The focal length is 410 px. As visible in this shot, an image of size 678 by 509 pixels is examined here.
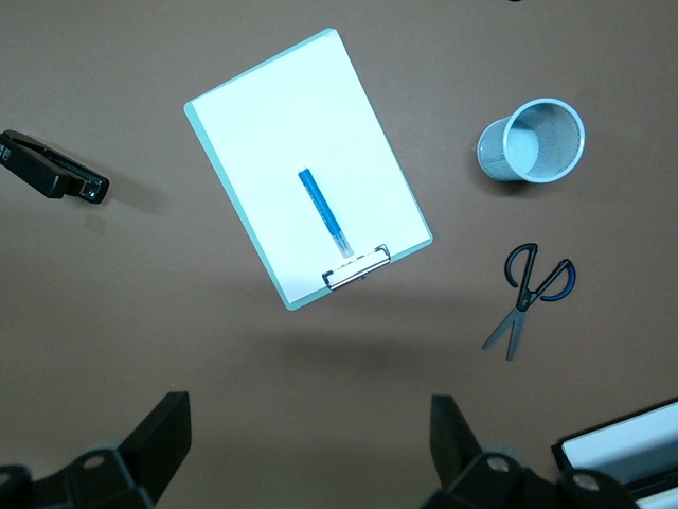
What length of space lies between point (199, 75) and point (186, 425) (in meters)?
0.505

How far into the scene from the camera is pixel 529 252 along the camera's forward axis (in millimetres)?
550

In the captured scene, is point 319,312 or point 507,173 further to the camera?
point 319,312

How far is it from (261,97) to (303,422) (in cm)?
45.3

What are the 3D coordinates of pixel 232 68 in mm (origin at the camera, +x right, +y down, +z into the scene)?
(-142, -245, 532)

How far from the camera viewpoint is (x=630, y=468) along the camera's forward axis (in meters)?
0.558

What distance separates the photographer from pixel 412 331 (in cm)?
56.8

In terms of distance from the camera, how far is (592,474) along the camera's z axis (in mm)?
97

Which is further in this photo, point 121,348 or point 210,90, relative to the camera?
point 121,348

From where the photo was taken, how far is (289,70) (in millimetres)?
530

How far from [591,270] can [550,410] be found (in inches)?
8.09

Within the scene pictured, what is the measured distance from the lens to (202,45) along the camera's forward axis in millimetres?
529

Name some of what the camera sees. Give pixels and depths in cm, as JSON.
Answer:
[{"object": "marker", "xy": [324, 213], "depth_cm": 54.0}]

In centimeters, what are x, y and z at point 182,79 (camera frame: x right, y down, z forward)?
(-20.9, -23.3, 53.5)

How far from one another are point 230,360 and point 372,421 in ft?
0.723

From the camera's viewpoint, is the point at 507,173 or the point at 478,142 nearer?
the point at 507,173

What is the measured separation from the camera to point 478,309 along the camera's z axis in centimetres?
56.2

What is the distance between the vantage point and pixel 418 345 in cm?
57.0
